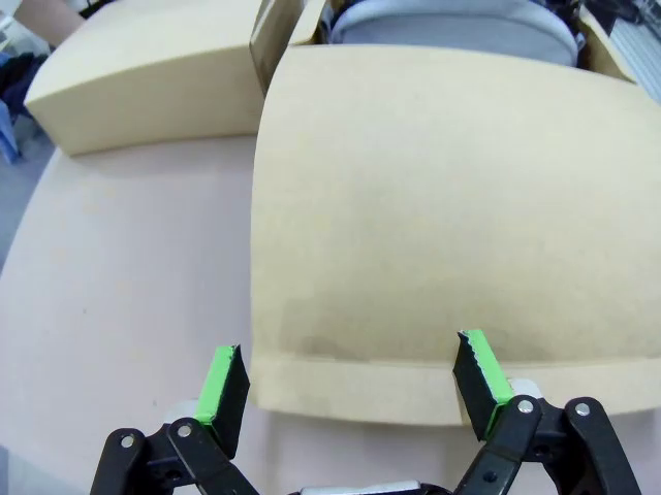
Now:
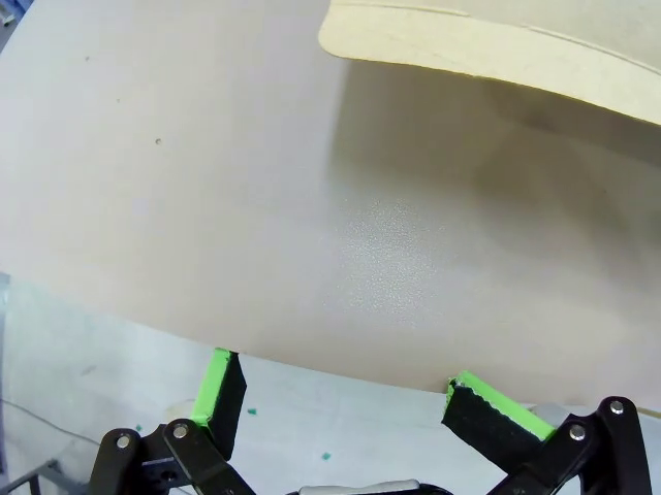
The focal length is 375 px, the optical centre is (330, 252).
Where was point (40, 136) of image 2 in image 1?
[62, 365]
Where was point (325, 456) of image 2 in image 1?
out of view
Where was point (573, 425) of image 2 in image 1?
on the gripper
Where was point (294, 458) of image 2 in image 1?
out of view
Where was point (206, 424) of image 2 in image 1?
on the gripper
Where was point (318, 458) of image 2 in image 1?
out of view
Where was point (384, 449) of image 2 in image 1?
out of view
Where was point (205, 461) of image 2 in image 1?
on the gripper
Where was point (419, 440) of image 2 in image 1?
out of view
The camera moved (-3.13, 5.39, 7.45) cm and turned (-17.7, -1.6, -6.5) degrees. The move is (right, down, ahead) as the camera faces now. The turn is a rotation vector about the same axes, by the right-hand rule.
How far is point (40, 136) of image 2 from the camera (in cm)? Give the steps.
Same point in image 1: (62, 365)
Lens distortion: too large to triangulate
Depth ≈ 15.5 cm
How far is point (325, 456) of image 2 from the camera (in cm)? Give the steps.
Same point in image 1: out of view, so can't triangulate
Depth ≈ 91.6 cm
